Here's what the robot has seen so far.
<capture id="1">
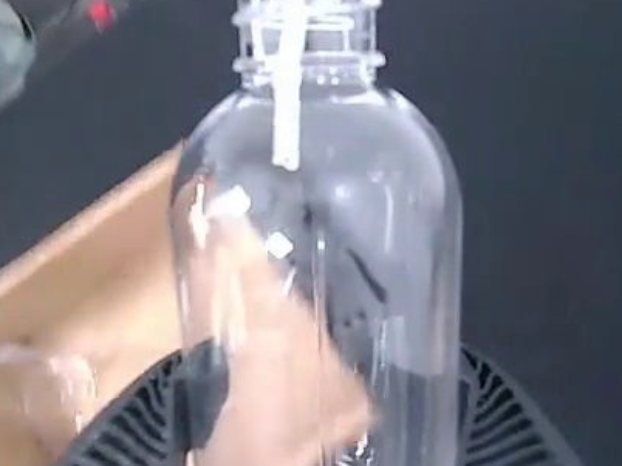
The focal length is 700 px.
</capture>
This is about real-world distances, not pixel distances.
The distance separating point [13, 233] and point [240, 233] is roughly 0.311 m.
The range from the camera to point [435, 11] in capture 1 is 0.348 m.
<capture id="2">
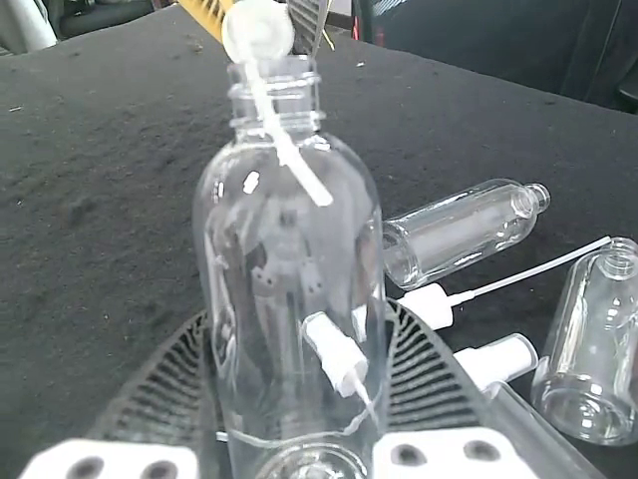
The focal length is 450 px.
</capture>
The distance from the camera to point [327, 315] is 0.134 m.
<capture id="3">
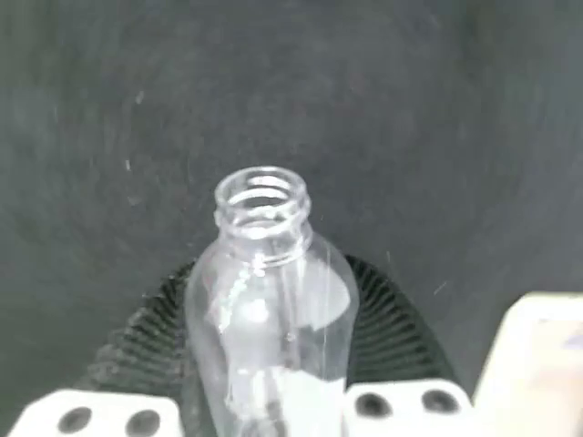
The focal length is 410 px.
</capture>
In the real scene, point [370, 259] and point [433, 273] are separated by 0.031 m, point to point.
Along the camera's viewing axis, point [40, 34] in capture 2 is 1.412 m out.
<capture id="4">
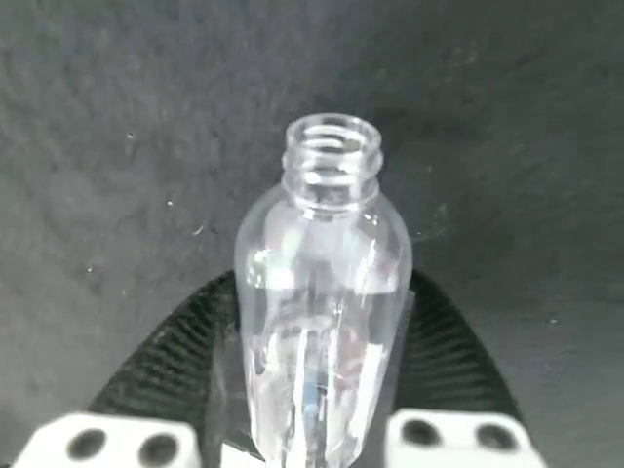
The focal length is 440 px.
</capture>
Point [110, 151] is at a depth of 0.120 m.
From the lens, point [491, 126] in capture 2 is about 0.376 m away.
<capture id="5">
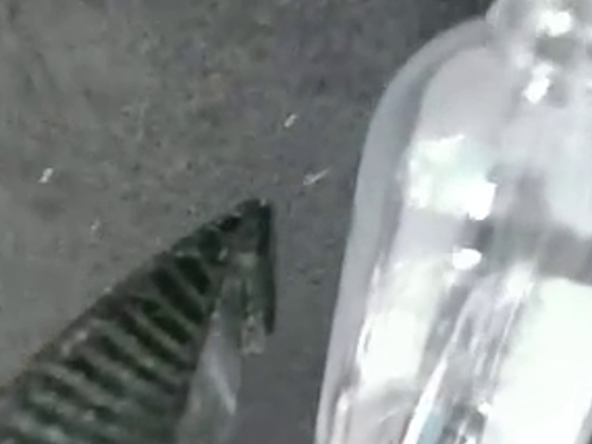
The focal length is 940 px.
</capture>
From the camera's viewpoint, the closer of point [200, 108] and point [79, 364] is point [79, 364].
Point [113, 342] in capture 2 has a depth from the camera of 0.246 m.
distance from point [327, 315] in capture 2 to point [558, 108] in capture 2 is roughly 0.357 m
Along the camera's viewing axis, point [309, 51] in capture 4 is 0.095 m out.
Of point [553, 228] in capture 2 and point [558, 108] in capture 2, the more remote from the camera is point [558, 108] in capture 2.
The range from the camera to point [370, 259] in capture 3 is 0.170 m.
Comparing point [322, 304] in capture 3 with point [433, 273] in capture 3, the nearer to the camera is point [322, 304] in capture 3.
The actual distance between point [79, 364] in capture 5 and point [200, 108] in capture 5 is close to 0.057 m.
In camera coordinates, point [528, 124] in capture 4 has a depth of 0.097 m.
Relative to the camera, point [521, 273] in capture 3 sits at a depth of 0.189 m.
